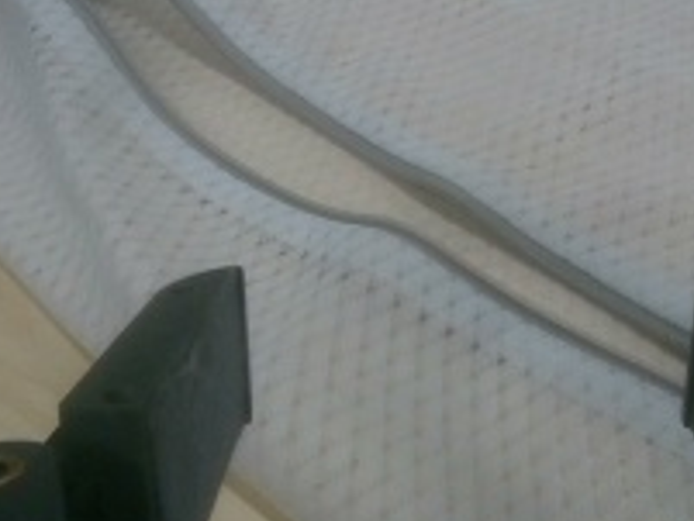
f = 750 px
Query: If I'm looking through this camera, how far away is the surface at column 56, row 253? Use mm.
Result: 208 millimeters.
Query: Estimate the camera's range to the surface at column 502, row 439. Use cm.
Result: 16 centimeters.
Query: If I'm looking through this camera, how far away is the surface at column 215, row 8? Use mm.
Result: 254 millimeters.
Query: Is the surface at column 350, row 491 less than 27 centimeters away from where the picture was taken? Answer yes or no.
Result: Yes.
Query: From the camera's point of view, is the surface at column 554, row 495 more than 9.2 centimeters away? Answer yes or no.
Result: Yes.
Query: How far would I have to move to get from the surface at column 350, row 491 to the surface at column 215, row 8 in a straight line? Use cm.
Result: 17 centimeters.
